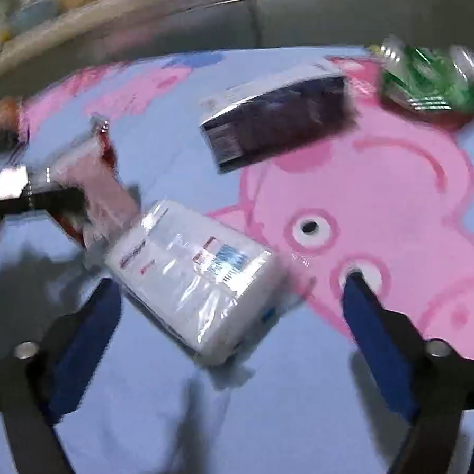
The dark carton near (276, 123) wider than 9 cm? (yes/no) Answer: no
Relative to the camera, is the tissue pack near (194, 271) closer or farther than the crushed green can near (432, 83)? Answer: closer
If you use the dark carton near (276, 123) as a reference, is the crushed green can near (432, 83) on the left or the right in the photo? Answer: right
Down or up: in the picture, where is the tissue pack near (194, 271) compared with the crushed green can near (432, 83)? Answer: down
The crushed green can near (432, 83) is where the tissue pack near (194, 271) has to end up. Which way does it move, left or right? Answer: right
